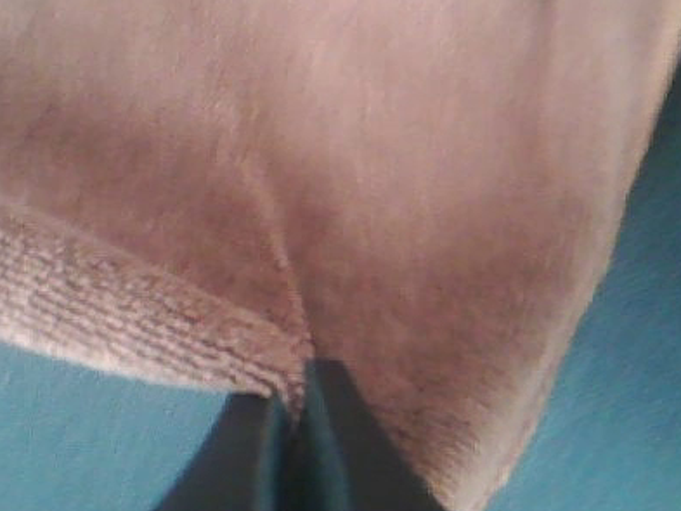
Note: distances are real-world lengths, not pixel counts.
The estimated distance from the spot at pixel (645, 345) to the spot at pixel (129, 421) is 0.142 meters.
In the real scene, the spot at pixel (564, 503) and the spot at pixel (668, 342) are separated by 0.052 meters, point to point.
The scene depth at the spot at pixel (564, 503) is 0.243 meters.
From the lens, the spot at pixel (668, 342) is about 0.227 meters away.
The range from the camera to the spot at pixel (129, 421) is 0.250 meters.
